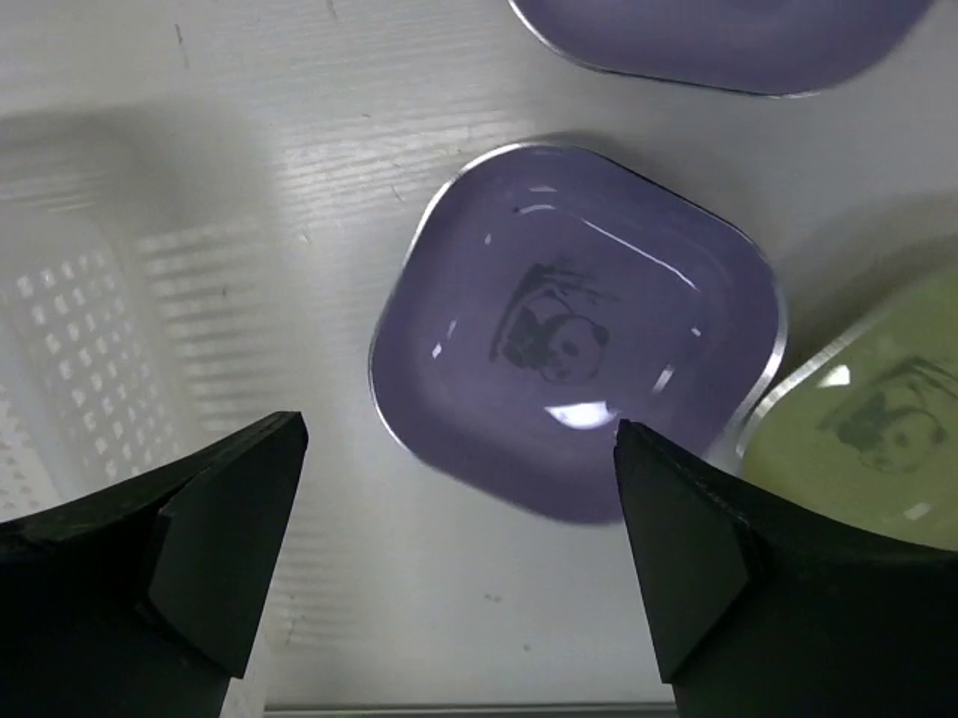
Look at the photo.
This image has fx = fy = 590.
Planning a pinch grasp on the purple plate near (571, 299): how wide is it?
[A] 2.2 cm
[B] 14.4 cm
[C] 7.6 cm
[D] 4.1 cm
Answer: B
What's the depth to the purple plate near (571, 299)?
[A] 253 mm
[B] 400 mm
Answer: A
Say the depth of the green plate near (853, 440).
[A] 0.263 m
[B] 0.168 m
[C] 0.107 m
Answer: A
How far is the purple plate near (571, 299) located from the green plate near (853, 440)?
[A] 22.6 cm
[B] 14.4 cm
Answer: B
